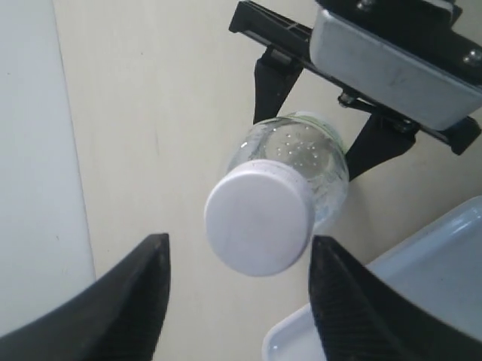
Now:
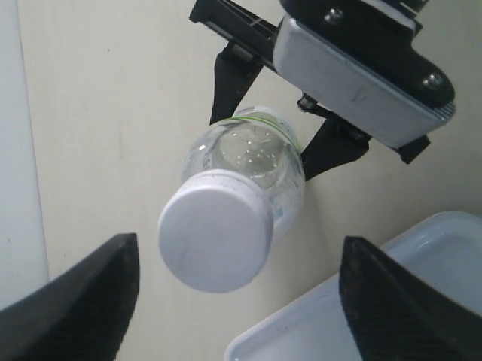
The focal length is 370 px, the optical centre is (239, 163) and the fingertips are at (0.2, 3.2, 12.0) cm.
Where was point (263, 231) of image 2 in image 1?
[304, 213]
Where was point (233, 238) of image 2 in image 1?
[274, 219]
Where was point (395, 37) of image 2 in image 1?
[430, 19]
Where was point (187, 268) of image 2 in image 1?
[231, 251]
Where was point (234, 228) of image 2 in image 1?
[275, 210]
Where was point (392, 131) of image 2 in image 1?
[436, 113]
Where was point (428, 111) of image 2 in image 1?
[471, 88]
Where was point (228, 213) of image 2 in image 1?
[270, 195]
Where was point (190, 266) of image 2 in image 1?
[234, 249]
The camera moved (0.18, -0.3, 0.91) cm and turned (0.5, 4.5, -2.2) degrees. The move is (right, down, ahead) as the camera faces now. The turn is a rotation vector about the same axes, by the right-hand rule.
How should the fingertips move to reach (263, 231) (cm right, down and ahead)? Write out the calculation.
In image 1: (304, 213)
Lens distortion: small, but there's too little parallax to triangulate reliably
Depth ≈ 11.5 cm
Right of the camera = (x - centre x) · depth / focal length = (263 - 239) · 11.5 / 370 = 0.7 cm
Down from the camera = (y - centre y) · depth / focal length = (231 - 163) · 11.5 / 370 = 2.1 cm
Offset = (right, down, depth) - fingertips = (0.7, 2.1, 11.5) - (0.2, 3.2, 12.0) = (0.5, -1.1, -0.5) cm
Would closing now pinch that exact spot? maybe
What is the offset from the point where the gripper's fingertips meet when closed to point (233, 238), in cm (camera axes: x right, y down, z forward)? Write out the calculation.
In image 1: (274, 219)
Lens distortion: small
Without the rotation = (274, 219) rotated by (-0.5, -4.5, 2.2) degrees = (243, 223)
Parallax in y = 223 - 238 = -15 px
Pixels from centre = 223 - 163 = 60 px
Depth = (focal length · move down - pixels from centre · move ahead) / parallax = (370 · (-0.3) - 60 · 0.91) / (-15) = (-111 - 54.6) / (-15) = -165.6 / (-15) = 11.0 cm
Right of the camera = (x - centre x) · depth / focal length = (233 - 239) · 11.0 / 370 = -0.2 cm
Down from the camera = (y - centre y) · depth / focal length = (238 - 163) · 11.0 / 370 = 2.2 cm
Offset = (right, down, depth) - fingertips = (-0.2, 2.2, 11.0) - (0.2, 3.2, 12.0) = (-0.4, -1.0, -1.0) cm
Would closing now pinch that exact spot? maybe
